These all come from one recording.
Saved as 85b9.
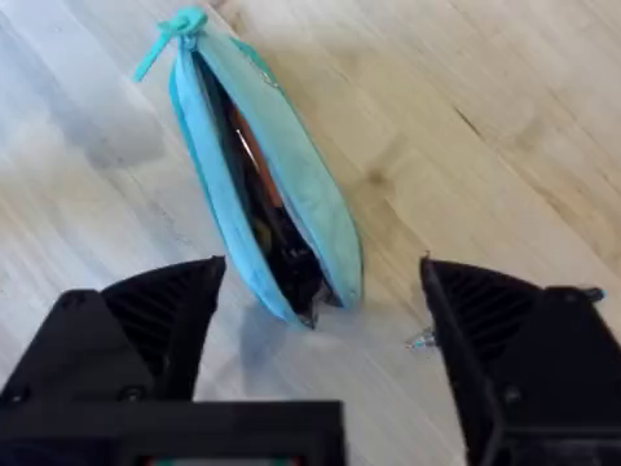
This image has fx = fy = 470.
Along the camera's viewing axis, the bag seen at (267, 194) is thirty-three centimetres out.
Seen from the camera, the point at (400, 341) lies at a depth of thirty-six centimetres.
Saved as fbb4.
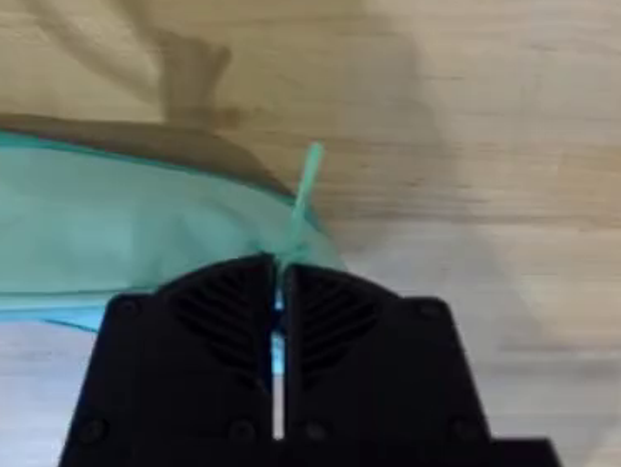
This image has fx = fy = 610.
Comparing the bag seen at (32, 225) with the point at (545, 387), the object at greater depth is the point at (545, 387).
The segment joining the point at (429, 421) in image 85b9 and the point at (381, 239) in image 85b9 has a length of fourteen centimetres.
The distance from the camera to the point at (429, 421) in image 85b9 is thirty-five centimetres.
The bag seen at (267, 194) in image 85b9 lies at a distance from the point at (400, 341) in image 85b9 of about fifteen centimetres.
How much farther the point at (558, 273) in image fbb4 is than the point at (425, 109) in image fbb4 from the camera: seven centimetres.
